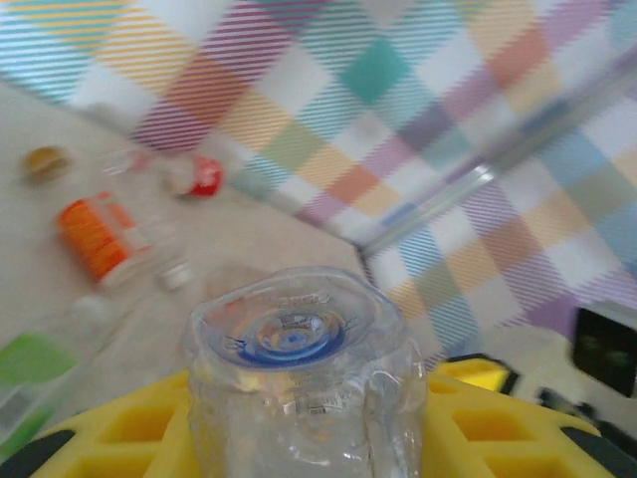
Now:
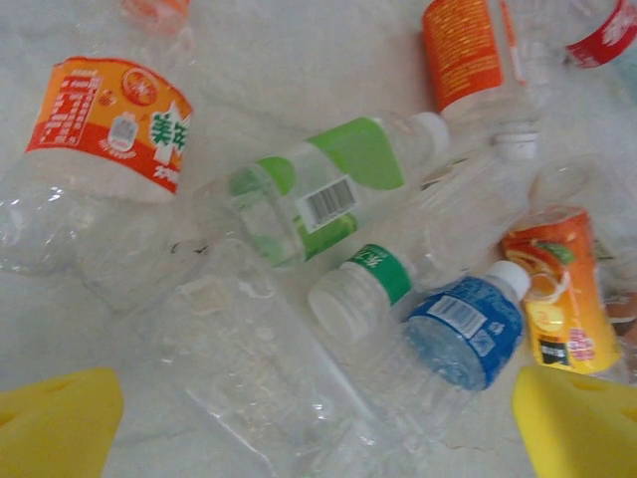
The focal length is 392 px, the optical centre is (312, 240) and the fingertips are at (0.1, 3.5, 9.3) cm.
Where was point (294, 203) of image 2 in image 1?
out of view
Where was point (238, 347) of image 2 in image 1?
out of view
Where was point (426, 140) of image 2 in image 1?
[88, 319]
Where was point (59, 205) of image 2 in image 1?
out of view
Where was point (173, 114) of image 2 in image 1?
out of view
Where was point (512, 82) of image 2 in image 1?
[136, 252]
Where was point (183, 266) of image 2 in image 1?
out of view
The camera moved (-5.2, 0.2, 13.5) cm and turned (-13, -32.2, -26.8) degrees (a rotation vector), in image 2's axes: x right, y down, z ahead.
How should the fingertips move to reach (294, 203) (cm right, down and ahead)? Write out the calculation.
Match in image 1: out of view, so can't triangulate
Estimated depth ≈ 17.9 cm
Right of the camera = (x - centre x) × depth / focal length = (294 - 312) × 17.9 / 392 = -0.8 cm
Down from the camera = (y - centre y) × depth / focal length = (203 - 240) × 17.9 / 392 = -1.7 cm
Offset = (right, down, depth) - fingertips = (-0.8, -1.7, 17.9) - (0.1, 3.5, 9.3) = (-0.9, -5.2, 8.6) cm
Between the fingers? no
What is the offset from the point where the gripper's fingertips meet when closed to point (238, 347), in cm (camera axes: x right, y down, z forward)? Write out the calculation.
Match in image 1: out of view, so can't triangulate
Estimated depth ≈ 13.8 cm
Right of the camera = (x - centre x) × depth / focal length = (238 - 312) × 13.8 / 392 = -2.6 cm
Down from the camera = (y - centre y) × depth / focal length = (347 - 240) × 13.8 / 392 = 3.8 cm
Offset = (right, down, depth) - fingertips = (-2.6, 3.8, 13.8) - (0.1, 3.5, 9.3) = (-2.7, 0.3, 4.5) cm
Between the fingers? no
